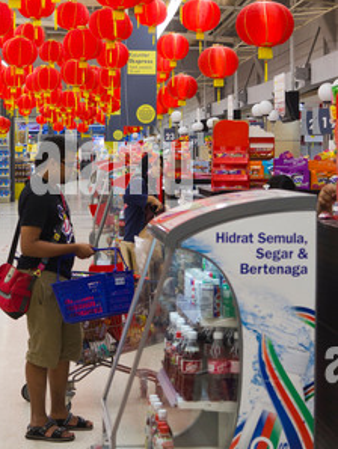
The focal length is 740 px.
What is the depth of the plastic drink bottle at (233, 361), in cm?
260.2
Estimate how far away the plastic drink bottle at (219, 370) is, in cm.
269.9
